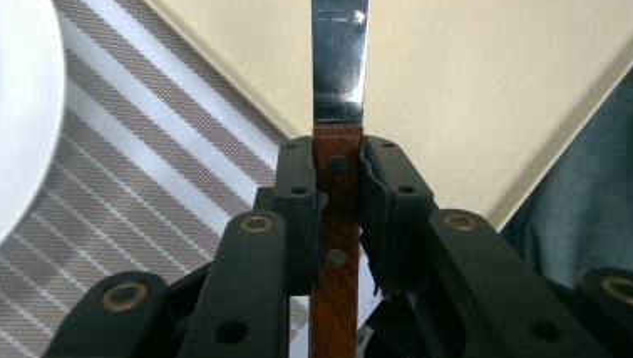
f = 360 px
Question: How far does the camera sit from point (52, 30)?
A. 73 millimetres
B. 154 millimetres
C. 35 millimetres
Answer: B.

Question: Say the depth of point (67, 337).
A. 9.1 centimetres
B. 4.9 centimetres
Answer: B.

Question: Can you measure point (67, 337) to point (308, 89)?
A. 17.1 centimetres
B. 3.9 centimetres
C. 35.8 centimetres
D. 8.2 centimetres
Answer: A.

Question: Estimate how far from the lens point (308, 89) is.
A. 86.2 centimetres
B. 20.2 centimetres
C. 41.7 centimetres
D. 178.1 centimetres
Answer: B.

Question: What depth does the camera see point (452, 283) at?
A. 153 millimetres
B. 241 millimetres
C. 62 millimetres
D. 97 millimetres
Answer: C.

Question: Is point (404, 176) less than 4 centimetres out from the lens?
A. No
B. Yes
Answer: A.

